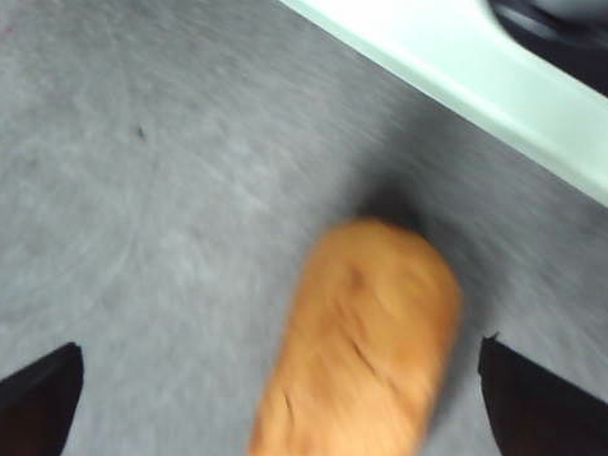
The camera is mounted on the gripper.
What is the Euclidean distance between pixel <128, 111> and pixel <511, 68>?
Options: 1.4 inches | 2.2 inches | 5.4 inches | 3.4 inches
5.4 inches

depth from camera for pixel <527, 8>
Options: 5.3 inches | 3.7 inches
5.3 inches

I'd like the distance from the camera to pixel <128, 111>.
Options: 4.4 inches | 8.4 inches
8.4 inches

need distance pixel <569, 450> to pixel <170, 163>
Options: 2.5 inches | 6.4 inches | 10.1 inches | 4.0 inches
6.4 inches

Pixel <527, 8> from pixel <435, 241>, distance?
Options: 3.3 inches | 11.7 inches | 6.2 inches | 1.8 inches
3.3 inches

